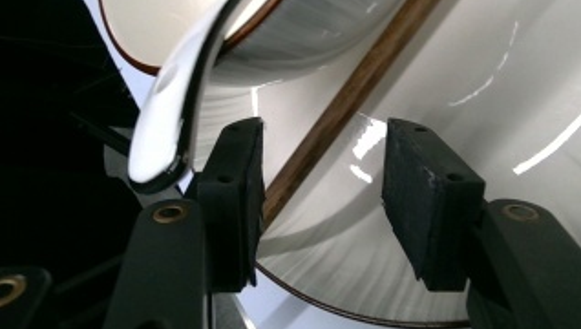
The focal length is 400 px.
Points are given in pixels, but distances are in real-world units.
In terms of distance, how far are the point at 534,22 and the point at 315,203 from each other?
0.278 ft

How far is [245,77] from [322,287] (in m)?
0.063

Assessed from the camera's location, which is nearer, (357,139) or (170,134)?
(170,134)

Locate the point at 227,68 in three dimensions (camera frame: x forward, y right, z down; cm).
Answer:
(9.1, -1.4, -2.2)

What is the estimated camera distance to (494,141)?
0.108 m

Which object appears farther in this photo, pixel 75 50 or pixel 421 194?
pixel 75 50

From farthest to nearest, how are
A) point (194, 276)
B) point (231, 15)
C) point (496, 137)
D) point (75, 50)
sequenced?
point (75, 50) → point (496, 137) → point (231, 15) → point (194, 276)

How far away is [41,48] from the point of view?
1.088m

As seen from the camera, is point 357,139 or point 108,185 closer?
point 357,139

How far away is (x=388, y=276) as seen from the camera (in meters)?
0.111

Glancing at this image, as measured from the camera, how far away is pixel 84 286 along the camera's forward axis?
6.8 centimetres

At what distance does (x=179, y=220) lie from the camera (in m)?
0.073

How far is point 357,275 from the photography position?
0.116 metres

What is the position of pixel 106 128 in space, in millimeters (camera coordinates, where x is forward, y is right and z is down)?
(1160, -533, -104)

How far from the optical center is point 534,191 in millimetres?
100

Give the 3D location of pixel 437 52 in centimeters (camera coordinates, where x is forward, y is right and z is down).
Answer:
(12.0, 4.5, -3.5)

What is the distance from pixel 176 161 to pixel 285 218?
85 mm

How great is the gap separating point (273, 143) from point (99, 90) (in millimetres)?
1189

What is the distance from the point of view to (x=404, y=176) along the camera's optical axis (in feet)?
0.276

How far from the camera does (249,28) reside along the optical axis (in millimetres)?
80

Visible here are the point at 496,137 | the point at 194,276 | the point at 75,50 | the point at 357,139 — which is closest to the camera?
the point at 194,276

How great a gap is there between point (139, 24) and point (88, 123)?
45.09 inches

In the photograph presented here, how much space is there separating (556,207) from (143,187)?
0.096 m
